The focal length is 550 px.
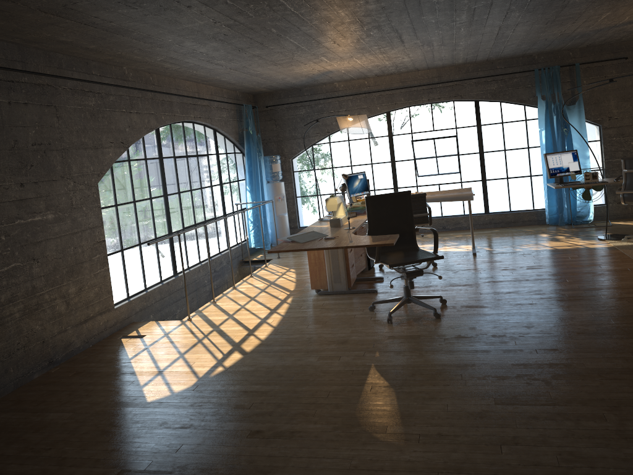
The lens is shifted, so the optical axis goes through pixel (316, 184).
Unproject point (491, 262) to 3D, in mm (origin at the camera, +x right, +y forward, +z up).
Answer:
(1962, 6130, -877)

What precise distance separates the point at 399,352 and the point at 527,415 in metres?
1.14

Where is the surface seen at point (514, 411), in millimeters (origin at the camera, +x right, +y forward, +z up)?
(1020, 2819, -1173)

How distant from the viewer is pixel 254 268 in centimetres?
781

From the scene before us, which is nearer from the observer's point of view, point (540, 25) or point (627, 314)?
point (627, 314)

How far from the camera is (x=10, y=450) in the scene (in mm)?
2997

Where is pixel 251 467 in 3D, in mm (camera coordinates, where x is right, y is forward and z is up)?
(-308, 2575, -1334)

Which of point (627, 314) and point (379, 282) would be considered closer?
point (627, 314)

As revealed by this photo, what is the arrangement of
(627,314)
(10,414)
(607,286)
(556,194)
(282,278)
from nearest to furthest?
(10,414) → (627,314) → (607,286) → (282,278) → (556,194)

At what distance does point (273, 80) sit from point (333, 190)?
16.6 meters

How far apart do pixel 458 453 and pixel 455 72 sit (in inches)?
262

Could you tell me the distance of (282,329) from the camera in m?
4.58

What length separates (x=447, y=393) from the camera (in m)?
3.10

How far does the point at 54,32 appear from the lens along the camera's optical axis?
3.97 metres

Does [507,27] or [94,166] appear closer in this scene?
[94,166]

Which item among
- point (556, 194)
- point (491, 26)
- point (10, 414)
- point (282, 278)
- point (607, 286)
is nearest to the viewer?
point (10, 414)

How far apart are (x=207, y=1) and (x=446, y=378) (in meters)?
2.84

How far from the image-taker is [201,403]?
3.32 m

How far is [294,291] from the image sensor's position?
19.0 feet

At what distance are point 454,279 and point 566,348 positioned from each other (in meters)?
2.03

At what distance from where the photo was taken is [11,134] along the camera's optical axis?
4.06 metres

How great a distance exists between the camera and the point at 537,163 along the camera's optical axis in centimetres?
1779

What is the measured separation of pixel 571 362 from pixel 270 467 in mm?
1951
